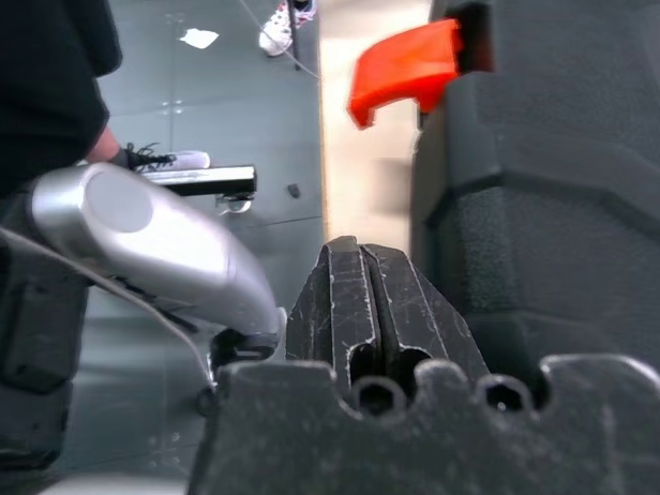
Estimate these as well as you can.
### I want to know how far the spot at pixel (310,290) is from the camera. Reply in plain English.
The spot at pixel (310,290) sits 0.078 m from the camera.

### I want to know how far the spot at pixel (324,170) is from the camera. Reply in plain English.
The spot at pixel (324,170) sits 0.182 m from the camera.

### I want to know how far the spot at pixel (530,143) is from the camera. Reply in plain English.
The spot at pixel (530,143) sits 0.115 m from the camera.

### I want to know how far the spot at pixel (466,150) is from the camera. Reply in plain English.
The spot at pixel (466,150) sits 0.116 m from the camera.

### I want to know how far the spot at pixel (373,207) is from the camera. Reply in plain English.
The spot at pixel (373,207) sits 0.171 m from the camera.

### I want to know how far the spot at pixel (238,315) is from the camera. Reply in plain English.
The spot at pixel (238,315) sits 0.495 m from the camera.

